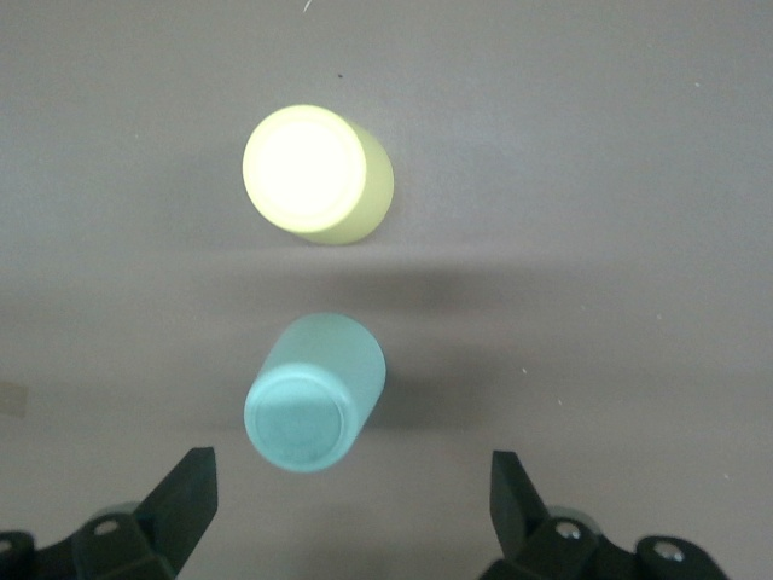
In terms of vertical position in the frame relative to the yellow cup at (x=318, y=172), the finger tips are further down.
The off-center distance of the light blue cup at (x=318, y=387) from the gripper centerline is 22 millimetres to the left.
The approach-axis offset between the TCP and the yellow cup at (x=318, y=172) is 56 millimetres.
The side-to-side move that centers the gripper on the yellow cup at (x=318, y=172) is 20 millimetres to the left.
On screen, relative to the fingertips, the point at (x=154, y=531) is lower.
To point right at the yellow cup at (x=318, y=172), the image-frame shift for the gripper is up.
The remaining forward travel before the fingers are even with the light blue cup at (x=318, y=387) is 58 millimetres.
